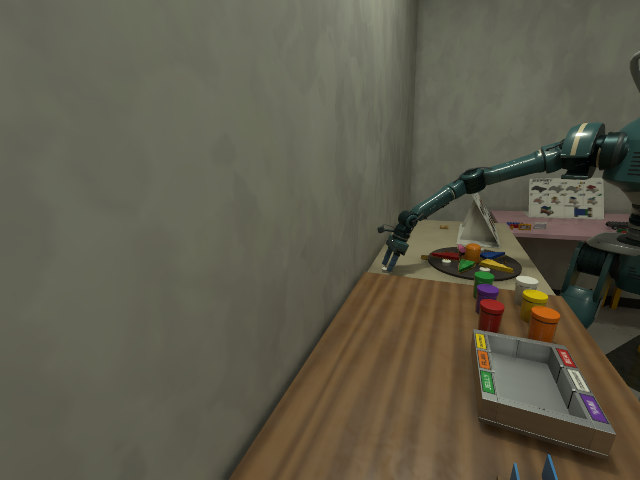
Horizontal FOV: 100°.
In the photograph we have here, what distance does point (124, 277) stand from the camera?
0.275 m

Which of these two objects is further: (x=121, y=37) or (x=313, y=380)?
(x=313, y=380)

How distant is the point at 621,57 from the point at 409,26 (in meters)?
1.365

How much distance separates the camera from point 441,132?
2.266 meters

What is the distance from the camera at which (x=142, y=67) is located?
0.906 feet

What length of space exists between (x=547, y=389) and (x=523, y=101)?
222.8cm

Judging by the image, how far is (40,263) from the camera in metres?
0.216

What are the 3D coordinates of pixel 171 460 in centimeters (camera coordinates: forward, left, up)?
(34.3, 18.8, -27.9)

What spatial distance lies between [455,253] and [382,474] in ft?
3.183

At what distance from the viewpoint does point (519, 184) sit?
2.158 m

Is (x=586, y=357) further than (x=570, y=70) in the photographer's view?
No

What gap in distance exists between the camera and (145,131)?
0.930 feet

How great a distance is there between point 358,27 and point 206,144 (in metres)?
0.798

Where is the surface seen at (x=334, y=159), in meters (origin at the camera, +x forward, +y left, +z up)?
(0.763, -0.041, 0.227)

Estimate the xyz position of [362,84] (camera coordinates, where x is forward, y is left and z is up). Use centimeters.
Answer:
(94.7, -14.8, 54.3)

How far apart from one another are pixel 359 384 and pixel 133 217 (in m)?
0.531

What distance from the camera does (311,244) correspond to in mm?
668

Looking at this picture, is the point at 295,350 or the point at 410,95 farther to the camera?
the point at 410,95

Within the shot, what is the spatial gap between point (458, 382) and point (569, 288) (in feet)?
2.640

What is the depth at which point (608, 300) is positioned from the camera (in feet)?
7.040

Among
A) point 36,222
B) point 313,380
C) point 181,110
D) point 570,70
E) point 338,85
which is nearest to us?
point 36,222

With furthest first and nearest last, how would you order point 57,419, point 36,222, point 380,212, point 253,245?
1. point 380,212
2. point 253,245
3. point 57,419
4. point 36,222

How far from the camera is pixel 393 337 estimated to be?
721 millimetres
